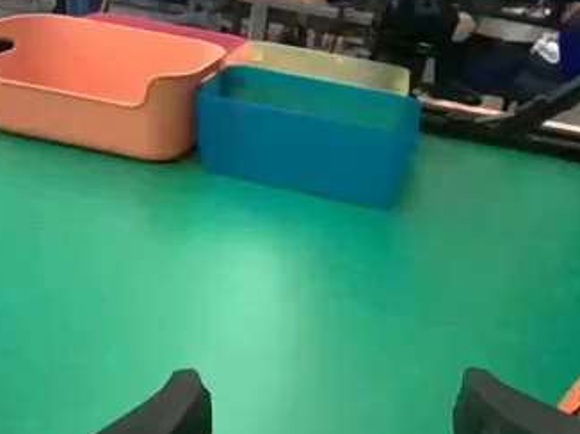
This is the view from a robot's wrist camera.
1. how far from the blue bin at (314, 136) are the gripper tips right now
40.2 centimeters
